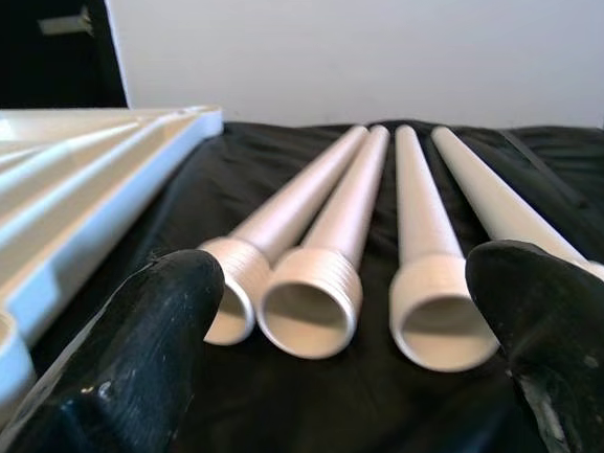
Along the viewing direction, how far away is the spot at pixel x=173, y=323 in m? Format: JSON
Answer:
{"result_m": 0.072}
Guess how far the spot at pixel x=491, y=203 is from the lens. Measure in m. Format: JSON
Answer:
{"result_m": 0.296}
Estimate the distance from the camera to the spot at pixel x=484, y=249. Measure in m. Format: JSON
Answer:
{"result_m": 0.091}
